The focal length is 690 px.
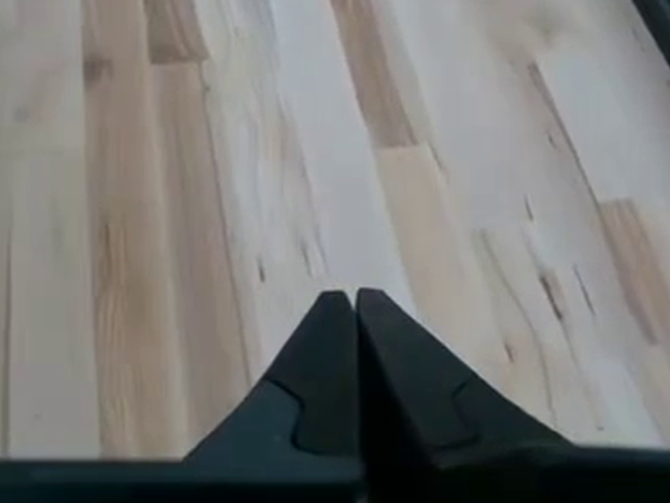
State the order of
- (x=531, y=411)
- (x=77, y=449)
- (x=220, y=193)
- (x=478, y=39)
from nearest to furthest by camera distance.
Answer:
1. (x=77, y=449)
2. (x=531, y=411)
3. (x=220, y=193)
4. (x=478, y=39)

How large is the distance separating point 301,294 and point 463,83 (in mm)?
193

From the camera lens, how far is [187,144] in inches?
16.60

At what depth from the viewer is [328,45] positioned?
47.2cm

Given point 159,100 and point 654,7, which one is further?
point 654,7

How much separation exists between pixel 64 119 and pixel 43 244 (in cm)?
8.8

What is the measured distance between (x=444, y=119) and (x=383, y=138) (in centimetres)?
4.5

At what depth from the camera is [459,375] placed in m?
0.079

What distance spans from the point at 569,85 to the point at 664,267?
0.139 m

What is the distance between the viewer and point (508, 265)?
16.33 inches

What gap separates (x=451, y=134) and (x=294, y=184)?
111 mm

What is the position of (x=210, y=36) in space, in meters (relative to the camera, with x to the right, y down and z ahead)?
(-0.087, -0.148, 0.461)

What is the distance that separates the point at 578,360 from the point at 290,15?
0.293 meters

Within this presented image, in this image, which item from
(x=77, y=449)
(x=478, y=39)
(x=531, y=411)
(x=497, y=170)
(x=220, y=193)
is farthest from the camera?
(x=478, y=39)

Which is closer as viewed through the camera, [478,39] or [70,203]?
[70,203]

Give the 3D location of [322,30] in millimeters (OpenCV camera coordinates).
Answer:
(-10, -156, 477)

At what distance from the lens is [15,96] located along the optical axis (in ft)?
1.380

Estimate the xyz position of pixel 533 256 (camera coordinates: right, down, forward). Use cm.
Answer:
(11.6, 0.2, 41.9)

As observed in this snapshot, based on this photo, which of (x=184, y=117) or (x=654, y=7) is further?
(x=654, y=7)

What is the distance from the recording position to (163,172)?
411 millimetres

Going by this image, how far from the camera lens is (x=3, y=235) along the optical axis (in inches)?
14.93

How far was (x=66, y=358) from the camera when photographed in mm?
355

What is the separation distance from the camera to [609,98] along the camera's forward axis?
481 mm
